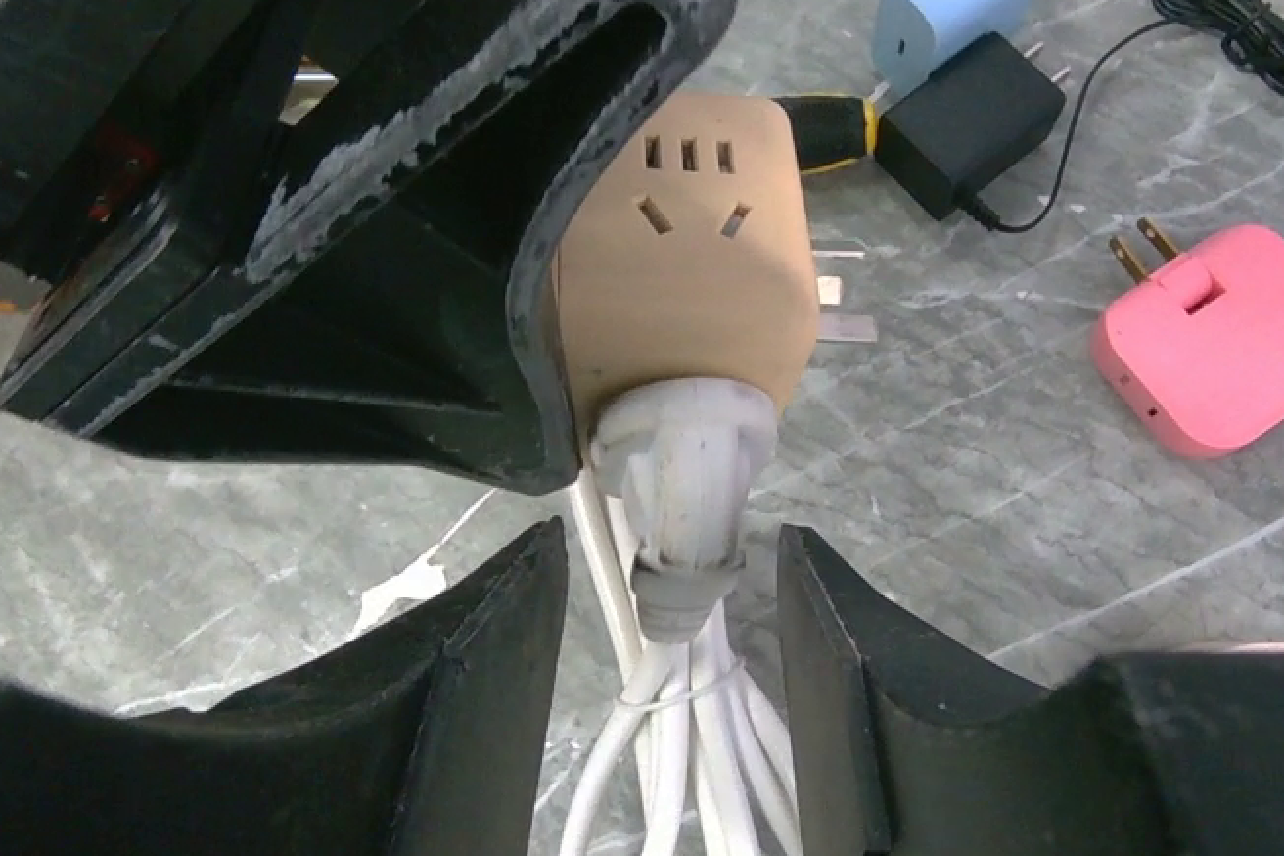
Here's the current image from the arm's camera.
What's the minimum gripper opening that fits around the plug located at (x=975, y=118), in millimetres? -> 38 millimetres
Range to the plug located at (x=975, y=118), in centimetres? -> 26.6 centimetres
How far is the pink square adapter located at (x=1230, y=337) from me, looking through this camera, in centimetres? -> 25.1 centimetres
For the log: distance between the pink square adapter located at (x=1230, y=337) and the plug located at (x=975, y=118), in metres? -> 0.102 metres
